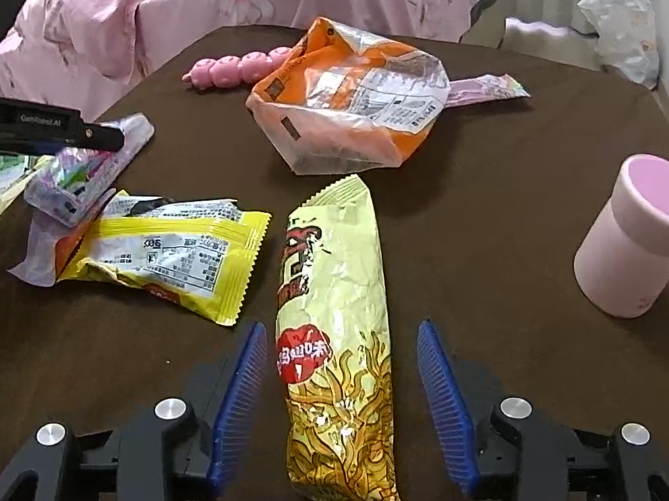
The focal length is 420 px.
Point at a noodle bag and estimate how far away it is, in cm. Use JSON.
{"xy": [338, 353], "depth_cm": 14.1}
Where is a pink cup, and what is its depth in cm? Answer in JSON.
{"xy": [638, 238], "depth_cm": 14.6}
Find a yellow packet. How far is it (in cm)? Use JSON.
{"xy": [166, 255], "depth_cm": 19.9}
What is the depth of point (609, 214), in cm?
16.4
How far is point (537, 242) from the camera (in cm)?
21.1
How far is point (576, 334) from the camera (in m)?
0.170
